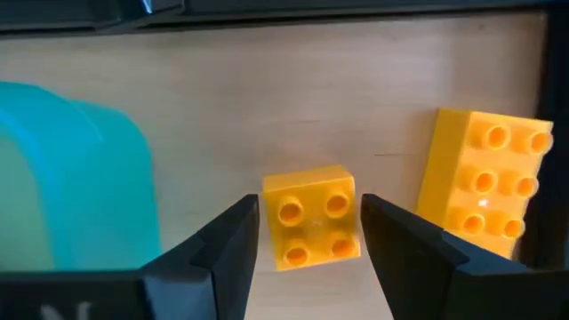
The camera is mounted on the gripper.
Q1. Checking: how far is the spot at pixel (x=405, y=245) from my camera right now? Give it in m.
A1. 0.075

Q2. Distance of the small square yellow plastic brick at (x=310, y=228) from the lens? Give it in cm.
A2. 10.1

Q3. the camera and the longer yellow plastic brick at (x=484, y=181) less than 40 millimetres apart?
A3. Nope

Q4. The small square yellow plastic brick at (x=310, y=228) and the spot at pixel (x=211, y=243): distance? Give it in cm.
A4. 4.3

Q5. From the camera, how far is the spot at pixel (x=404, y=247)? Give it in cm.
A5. 7.7

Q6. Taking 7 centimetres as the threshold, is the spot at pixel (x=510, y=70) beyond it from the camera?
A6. Yep

